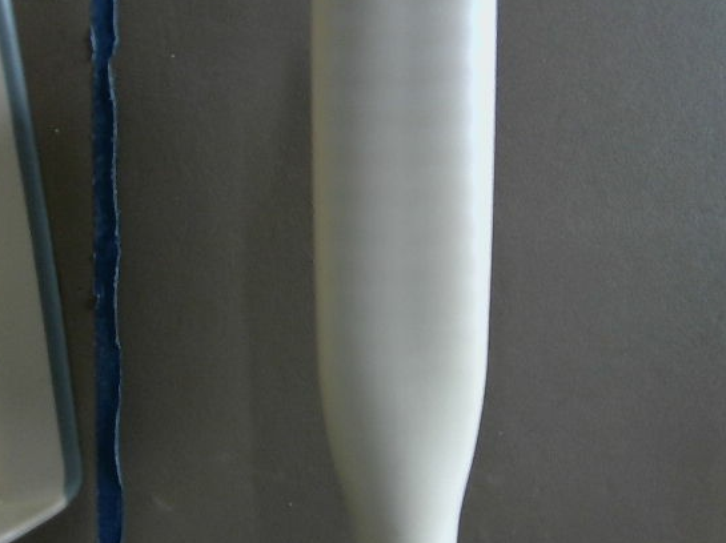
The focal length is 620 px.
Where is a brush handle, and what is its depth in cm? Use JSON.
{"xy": [402, 28], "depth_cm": 11.0}
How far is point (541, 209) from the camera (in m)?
0.225
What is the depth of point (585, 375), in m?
0.230
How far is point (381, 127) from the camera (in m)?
0.110
